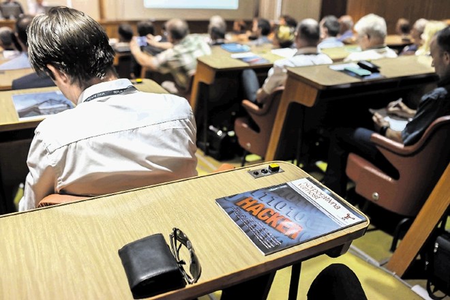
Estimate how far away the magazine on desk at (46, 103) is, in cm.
195.4
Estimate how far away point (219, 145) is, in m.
3.361
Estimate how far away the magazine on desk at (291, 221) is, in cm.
107.2
